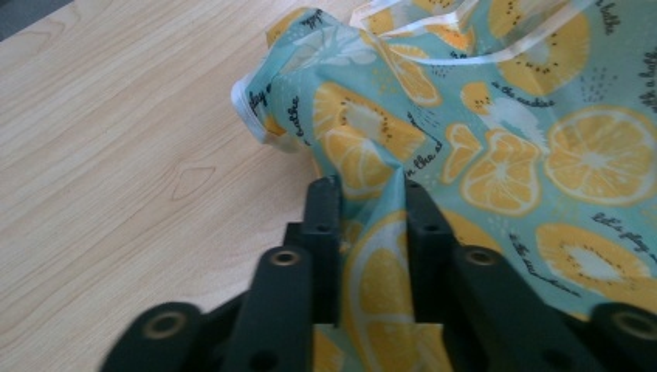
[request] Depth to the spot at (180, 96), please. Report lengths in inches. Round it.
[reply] 9 inches.
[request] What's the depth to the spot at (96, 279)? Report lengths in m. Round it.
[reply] 0.19 metres.
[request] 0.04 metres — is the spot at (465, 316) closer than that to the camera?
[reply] No.
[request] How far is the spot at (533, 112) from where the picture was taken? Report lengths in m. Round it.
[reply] 0.19 metres.
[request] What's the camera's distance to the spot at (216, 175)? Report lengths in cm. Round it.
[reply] 20 centimetres.
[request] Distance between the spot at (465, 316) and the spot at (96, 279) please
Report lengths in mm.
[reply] 199 millimetres.
